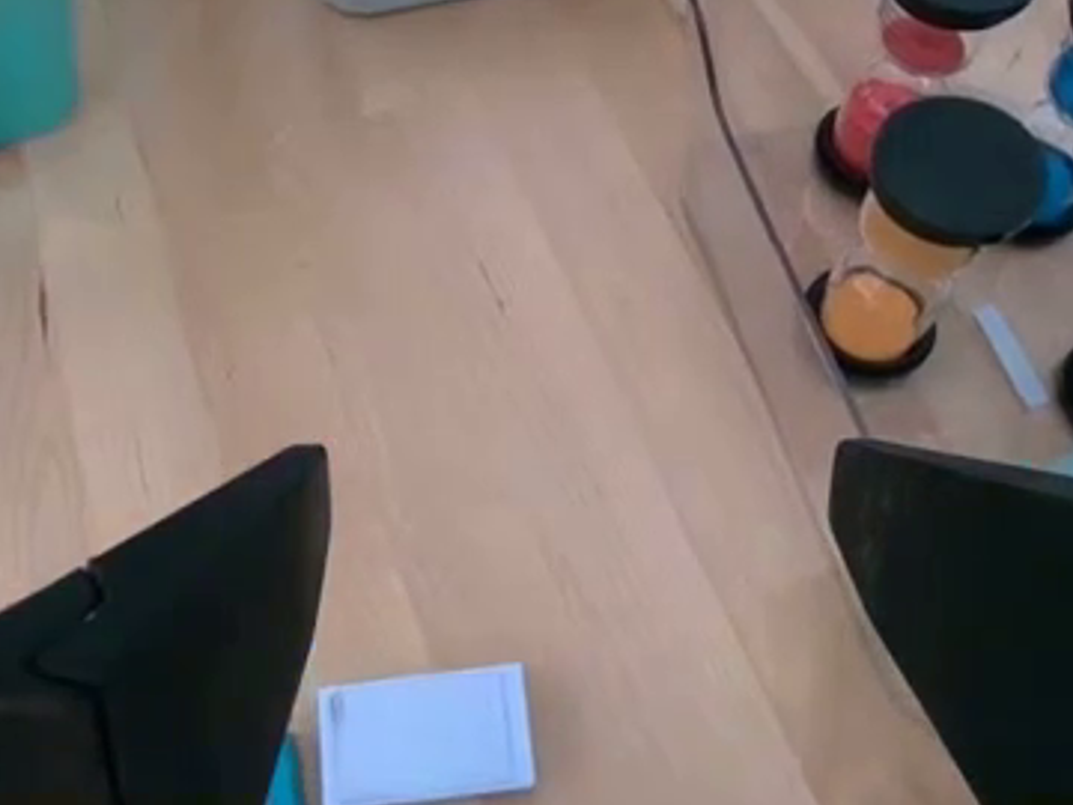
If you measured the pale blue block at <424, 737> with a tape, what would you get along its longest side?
Measured end to end, the pale blue block at <424, 737> is approximately 0.063 meters.
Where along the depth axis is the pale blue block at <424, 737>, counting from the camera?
The pale blue block at <424, 737> lies at roughly 0.283 meters from the camera.
